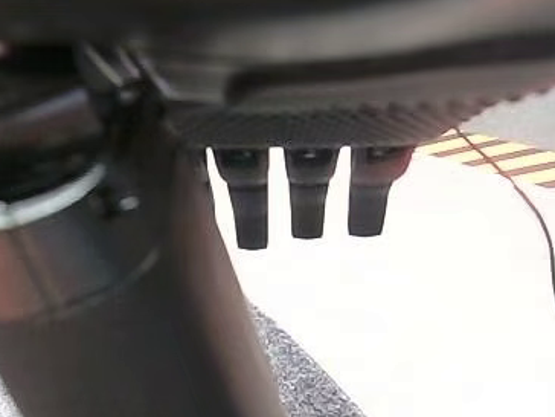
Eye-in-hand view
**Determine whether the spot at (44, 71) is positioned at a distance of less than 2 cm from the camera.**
no

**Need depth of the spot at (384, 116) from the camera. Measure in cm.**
The depth of the spot at (384, 116) is 6.4 cm.

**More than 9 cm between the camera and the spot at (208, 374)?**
no

